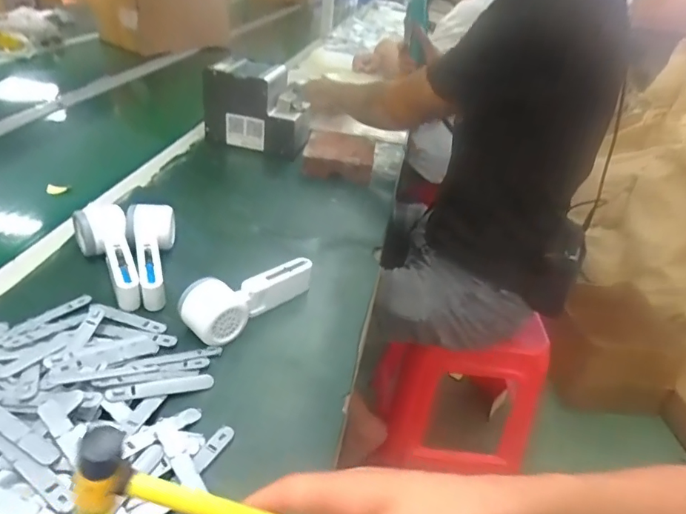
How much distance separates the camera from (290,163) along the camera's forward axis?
93.8cm

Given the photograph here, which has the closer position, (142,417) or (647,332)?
(142,417)

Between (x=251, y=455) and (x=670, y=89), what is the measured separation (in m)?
2.775

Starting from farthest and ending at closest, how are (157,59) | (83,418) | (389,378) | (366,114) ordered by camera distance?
1. (157,59)
2. (389,378)
3. (366,114)
4. (83,418)

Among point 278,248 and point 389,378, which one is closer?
point 278,248

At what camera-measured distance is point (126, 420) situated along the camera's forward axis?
1.360 feet

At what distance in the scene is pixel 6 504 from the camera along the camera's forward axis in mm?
338

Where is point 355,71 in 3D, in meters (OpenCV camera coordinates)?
(0.045, -0.643, 1.675)

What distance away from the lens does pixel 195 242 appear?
2.368 feet

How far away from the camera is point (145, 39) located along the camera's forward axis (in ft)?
5.165

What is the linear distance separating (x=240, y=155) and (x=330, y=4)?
4.620 ft

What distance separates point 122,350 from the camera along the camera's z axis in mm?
479

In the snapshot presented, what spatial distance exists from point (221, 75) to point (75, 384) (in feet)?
2.086

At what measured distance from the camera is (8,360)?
44.3 centimetres

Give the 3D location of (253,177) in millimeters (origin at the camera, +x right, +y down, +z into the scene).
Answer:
(-165, -147, 891)

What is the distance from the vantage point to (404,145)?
111.8 centimetres

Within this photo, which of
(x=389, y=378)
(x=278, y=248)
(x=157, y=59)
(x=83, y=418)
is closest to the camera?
(x=83, y=418)

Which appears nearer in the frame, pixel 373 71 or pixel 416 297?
pixel 416 297

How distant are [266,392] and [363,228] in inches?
13.45

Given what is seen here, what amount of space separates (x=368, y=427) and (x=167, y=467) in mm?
764

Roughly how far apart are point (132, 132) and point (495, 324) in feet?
5.108

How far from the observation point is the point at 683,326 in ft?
4.982

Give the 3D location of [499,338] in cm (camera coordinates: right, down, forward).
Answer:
(29.0, 15.0, 89.3)
